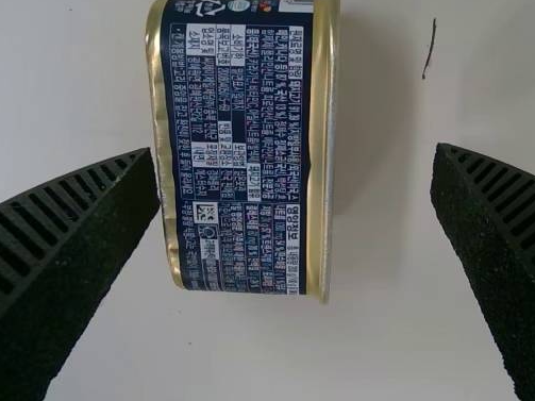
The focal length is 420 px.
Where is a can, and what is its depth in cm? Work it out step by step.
Location: (245, 67)
Opposite edges: (155, 145), (333, 145)
Size in pixels = 333 - 155 = 178 px
Real size ≈ 4.9 cm
Depth = focal length · real size / size in pixels = 420 · 4.9 / 178 = 11.6 cm
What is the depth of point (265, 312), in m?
0.201
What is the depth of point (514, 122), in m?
0.178
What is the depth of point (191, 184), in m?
0.118
